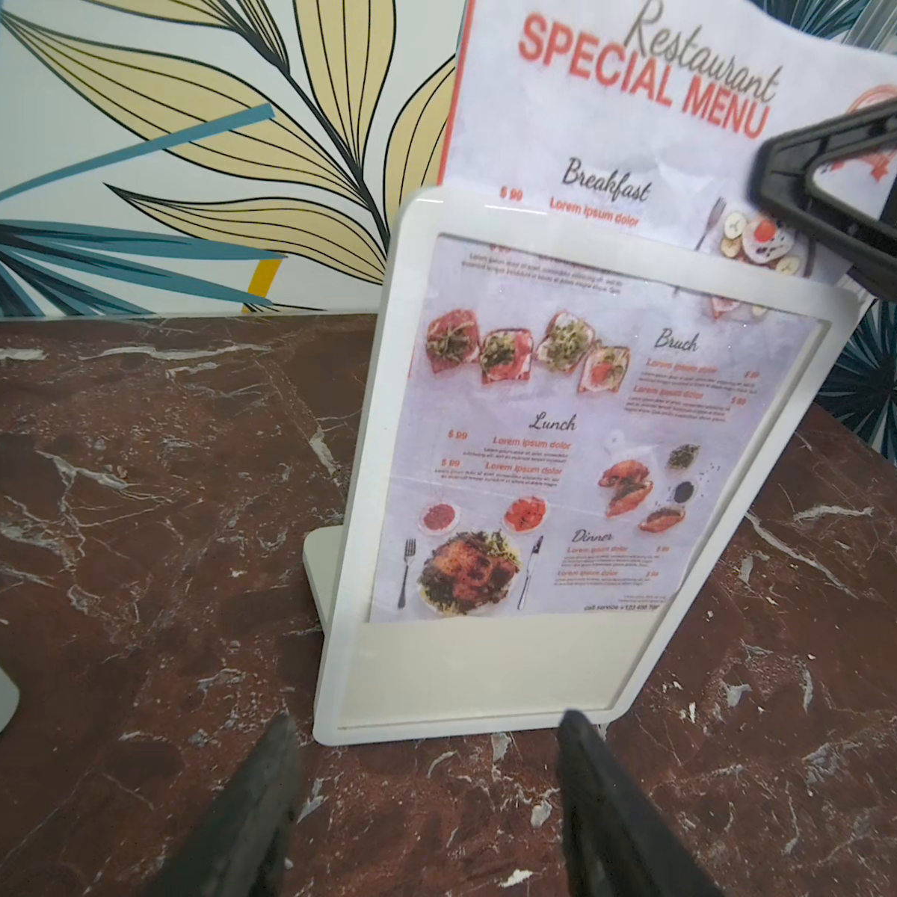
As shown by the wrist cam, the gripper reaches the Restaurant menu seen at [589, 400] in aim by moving up.
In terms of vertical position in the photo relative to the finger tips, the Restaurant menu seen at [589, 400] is further up.
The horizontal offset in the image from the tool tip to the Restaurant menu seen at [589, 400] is 5 cm to the right.
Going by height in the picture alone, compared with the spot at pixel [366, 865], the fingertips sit higher.
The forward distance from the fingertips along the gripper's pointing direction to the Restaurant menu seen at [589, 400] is 10 cm.
